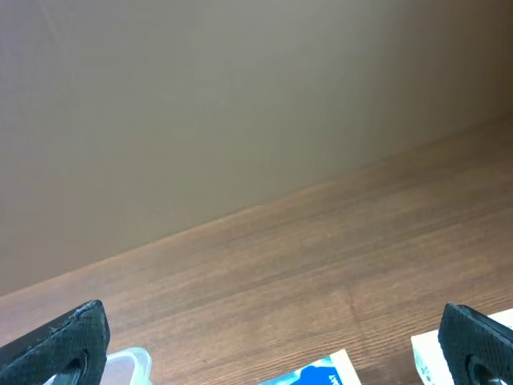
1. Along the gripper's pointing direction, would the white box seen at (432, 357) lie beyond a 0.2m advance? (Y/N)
N
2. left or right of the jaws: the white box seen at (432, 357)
right
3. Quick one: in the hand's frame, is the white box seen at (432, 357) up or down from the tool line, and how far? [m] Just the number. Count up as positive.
-0.128
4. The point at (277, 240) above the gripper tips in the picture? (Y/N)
Y
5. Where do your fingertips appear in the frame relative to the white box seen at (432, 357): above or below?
above
